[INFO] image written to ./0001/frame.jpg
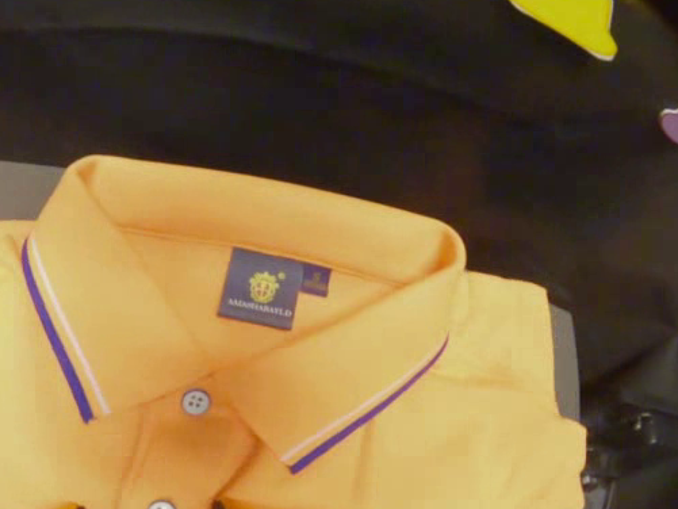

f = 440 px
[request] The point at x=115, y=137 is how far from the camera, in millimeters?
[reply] 585
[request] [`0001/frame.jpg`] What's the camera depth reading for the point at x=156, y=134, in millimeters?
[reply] 592
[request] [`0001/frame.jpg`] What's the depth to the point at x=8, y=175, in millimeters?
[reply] 210
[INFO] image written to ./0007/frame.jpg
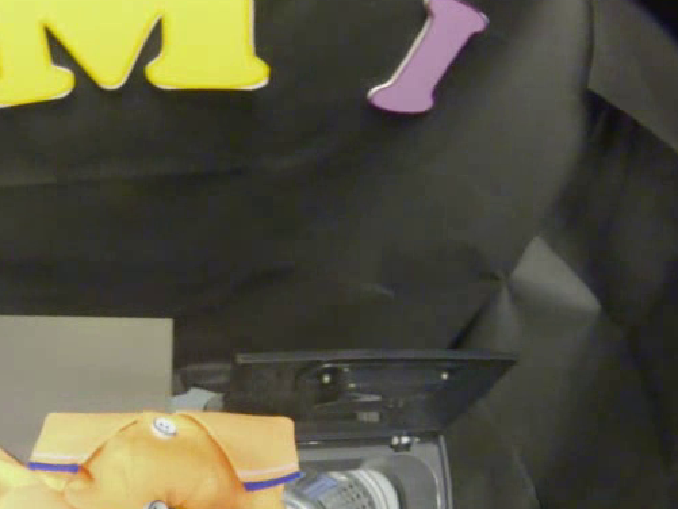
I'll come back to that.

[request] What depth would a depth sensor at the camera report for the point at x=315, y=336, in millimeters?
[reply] 1152
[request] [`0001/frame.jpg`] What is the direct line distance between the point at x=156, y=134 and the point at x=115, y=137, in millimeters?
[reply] 63
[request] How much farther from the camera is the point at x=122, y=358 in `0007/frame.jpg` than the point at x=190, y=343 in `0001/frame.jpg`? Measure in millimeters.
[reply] 158
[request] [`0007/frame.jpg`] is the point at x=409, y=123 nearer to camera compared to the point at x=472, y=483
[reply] yes
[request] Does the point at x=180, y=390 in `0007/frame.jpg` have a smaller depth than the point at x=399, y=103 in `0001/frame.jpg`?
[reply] no
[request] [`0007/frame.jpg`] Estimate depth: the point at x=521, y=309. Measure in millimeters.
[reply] 898
